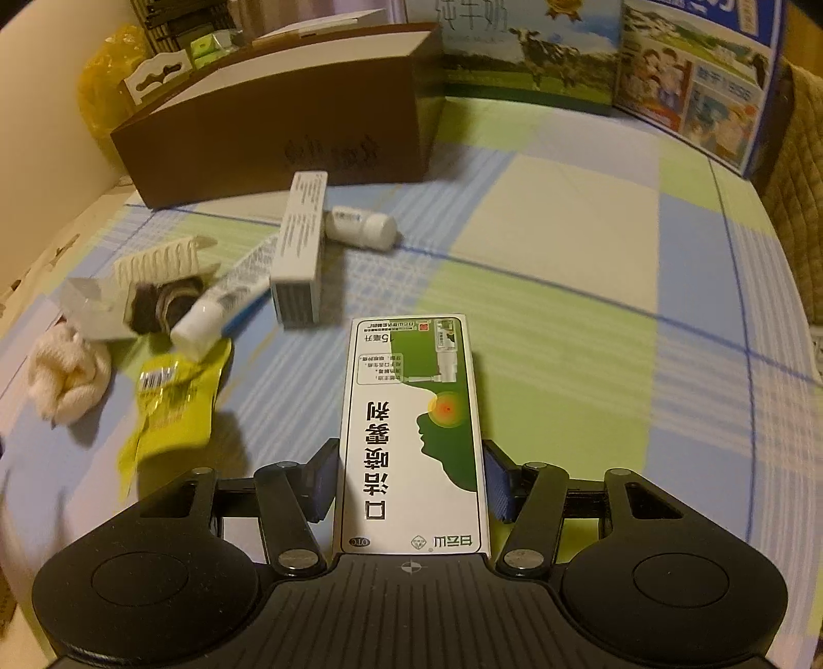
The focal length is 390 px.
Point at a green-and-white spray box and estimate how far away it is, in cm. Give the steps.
Pixel: (411, 437)
Endpoints: (341, 436), (480, 434)
Size in the image = √((480 - 341)² + (436 - 434)²) = 139 px
Actual size ≈ 4.8 cm
Distance = focal length × actual size / size in the image = 390 × 4.8 / 139 = 13.5 cm
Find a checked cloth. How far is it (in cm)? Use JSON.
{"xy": [566, 247], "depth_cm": 25.3}
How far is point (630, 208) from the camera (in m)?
0.275
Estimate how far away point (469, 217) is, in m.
0.280
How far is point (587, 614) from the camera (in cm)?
4.2
